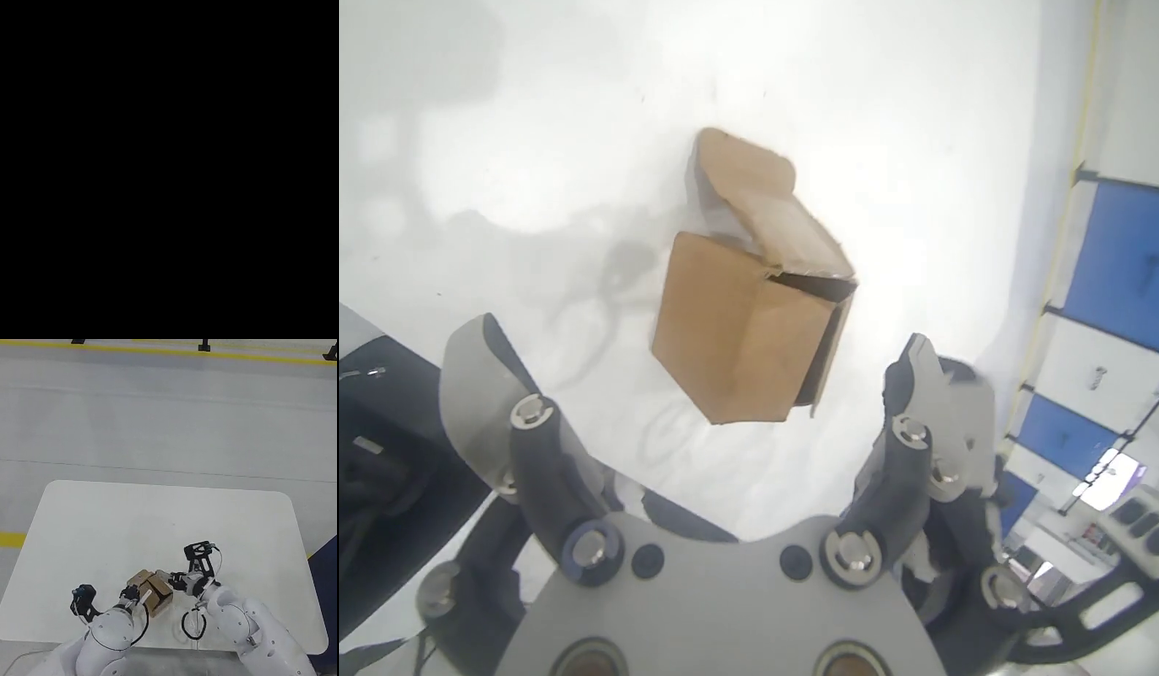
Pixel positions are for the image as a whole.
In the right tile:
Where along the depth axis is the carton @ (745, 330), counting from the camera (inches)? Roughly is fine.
roughly 6 inches

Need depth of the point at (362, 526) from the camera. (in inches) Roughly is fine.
roughly 18 inches

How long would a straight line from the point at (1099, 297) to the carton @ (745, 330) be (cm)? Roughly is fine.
roughly 410 centimeters

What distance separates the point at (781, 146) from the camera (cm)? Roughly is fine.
roughly 22 centimeters

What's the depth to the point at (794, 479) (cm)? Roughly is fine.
roughly 45 centimeters

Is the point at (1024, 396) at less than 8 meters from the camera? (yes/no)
yes

